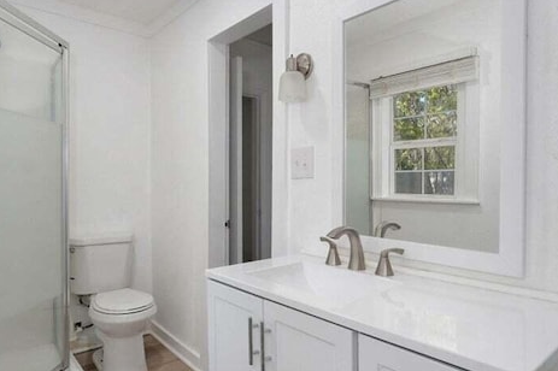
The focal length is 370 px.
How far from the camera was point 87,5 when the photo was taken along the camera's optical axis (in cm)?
248

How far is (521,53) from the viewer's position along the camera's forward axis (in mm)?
1054

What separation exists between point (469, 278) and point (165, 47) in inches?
95.3

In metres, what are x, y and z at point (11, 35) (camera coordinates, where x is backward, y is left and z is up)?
(-1.73, 1.32, 0.74)

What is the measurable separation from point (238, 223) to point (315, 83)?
129 centimetres

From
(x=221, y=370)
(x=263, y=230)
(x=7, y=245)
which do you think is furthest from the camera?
(x=263, y=230)

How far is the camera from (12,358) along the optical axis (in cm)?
170

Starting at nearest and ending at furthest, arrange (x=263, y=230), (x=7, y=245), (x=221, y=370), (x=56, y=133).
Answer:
1. (x=221, y=370)
2. (x=7, y=245)
3. (x=56, y=133)
4. (x=263, y=230)

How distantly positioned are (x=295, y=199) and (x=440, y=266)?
668 millimetres

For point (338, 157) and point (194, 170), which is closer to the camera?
point (338, 157)

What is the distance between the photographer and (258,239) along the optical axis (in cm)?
338

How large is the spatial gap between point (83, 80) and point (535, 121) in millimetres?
2626

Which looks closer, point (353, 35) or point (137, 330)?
point (353, 35)

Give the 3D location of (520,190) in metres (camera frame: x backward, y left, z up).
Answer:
(-1.06, -0.64, -0.01)

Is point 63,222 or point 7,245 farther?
point 63,222

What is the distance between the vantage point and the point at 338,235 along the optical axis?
136 centimetres

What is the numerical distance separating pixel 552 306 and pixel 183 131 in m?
2.08

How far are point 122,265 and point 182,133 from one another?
101 centimetres

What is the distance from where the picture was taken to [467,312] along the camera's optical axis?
95cm

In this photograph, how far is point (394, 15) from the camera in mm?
1358

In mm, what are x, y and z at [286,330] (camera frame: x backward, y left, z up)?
(-1057, -17, -410)

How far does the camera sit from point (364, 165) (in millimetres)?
1471

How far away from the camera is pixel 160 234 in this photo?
2.74 meters
